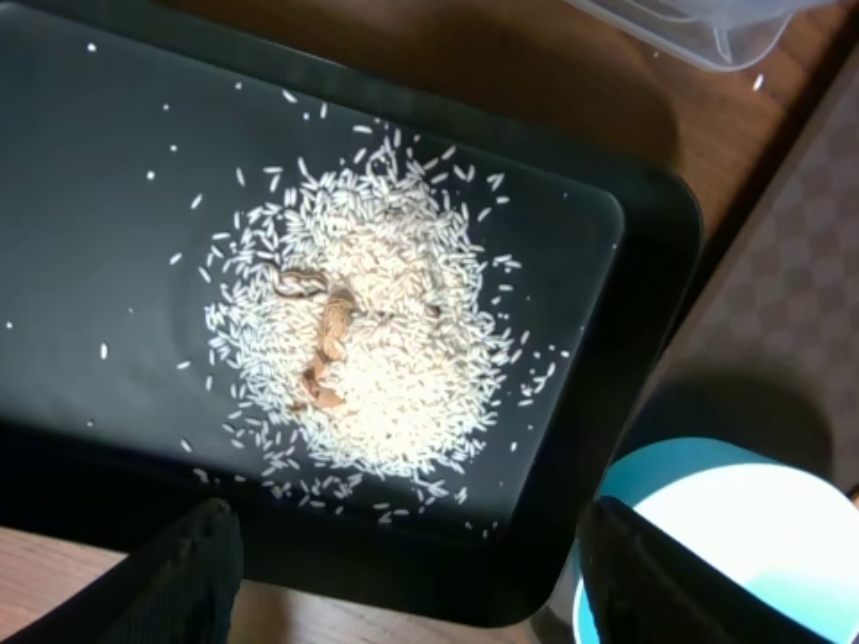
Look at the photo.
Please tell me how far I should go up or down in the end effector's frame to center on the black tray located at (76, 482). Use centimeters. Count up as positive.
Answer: -9.2
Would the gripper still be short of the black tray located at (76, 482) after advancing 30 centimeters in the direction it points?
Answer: No
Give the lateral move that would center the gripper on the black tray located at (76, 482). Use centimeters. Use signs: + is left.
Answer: 13.5
